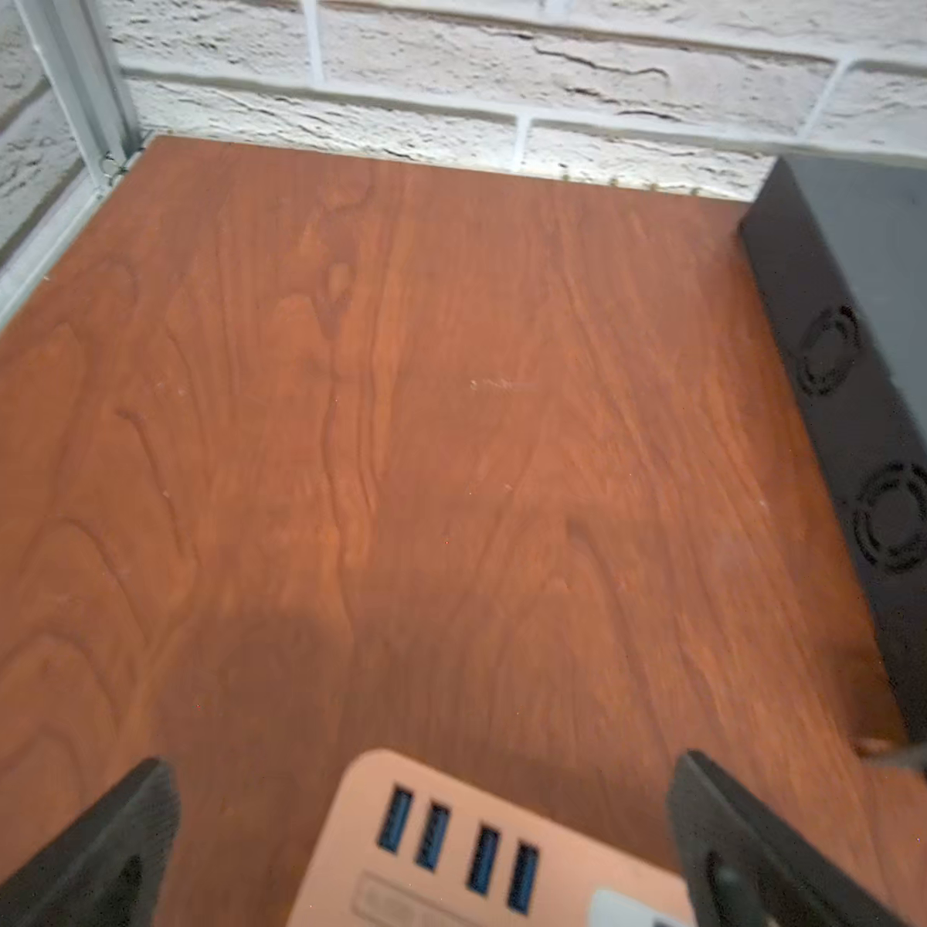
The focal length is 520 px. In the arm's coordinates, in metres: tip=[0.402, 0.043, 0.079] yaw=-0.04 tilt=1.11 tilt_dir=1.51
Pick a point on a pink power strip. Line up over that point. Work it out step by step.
Pink power strip: pixel (460, 843)
Going straight down, the gripper lands at: (423, 797)
Offset right in the picture: about 0.008 m
Offset up in the picture: about -0.009 m
Picture right, in the arm's axes = (cos(yaw), sin(yaw)) = (cos(-0.04), sin(-0.04)) = (0.999, -0.040)
Picture up, in the arm's axes = (-sin(yaw), cos(yaw)) = (0.040, 0.999)
Move = offset right * picture right + offset up * picture up = 0.008 * (0.999, -0.040) + (-0.009) * (0.040, 0.999) = (0.008, -0.009) m
New position = tip + move = (0.402, 0.043) + (0.008, -0.009) = (0.410, 0.034) m
Distance to move = sqrt(0.008^2 + (-0.009)^2) = 0.012 m
Lined up before moving (within 0.02 m)? 0.012 < 0.02, so yes
